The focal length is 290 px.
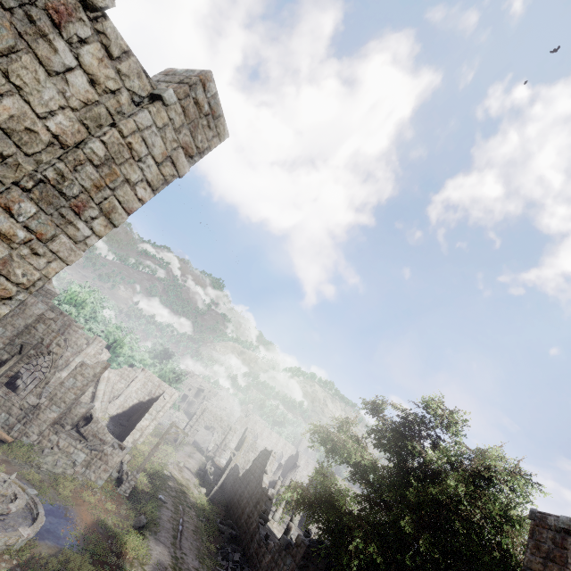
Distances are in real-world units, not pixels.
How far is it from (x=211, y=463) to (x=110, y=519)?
99.0 ft

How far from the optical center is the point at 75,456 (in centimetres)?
1728

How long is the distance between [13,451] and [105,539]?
668 cm

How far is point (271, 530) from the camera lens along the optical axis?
2419cm

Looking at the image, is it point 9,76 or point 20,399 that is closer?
point 9,76

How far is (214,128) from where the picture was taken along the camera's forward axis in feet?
20.3

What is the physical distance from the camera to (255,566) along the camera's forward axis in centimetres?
1792

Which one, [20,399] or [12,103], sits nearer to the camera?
[12,103]

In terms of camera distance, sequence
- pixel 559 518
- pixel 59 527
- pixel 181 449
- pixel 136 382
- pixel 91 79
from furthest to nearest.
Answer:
pixel 181 449 → pixel 136 382 → pixel 59 527 → pixel 559 518 → pixel 91 79

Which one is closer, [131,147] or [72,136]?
[72,136]

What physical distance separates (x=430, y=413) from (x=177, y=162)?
15049 millimetres

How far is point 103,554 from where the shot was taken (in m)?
12.3

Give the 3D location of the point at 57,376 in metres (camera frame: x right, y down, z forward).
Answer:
(-23.30, 9.26, 29.19)

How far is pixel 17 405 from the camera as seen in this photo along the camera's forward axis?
17281mm

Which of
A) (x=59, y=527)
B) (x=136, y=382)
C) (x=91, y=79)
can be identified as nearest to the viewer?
(x=91, y=79)

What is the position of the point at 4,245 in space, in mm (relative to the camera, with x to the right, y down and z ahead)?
(-3939, -557, 4008)

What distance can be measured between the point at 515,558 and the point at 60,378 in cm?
3649

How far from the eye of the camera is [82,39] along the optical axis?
4070 mm

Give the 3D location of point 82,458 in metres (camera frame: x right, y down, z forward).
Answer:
(-12.33, 10.49, 17.34)

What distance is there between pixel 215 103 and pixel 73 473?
2087 centimetres

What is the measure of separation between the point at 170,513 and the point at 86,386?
1059 centimetres

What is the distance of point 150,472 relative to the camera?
24.2 metres

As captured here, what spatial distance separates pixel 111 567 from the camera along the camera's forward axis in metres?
12.0
